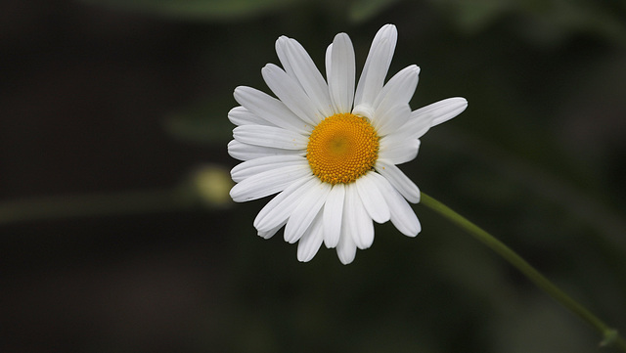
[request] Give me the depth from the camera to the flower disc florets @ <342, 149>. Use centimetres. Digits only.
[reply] 18.5
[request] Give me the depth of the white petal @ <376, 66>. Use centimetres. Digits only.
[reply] 17.9
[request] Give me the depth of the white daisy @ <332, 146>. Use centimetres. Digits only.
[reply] 18.7
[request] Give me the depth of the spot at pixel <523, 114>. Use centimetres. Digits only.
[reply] 27.5
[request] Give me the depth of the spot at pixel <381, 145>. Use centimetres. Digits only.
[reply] 18.2
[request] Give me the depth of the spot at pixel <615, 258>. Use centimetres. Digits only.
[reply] 26.2
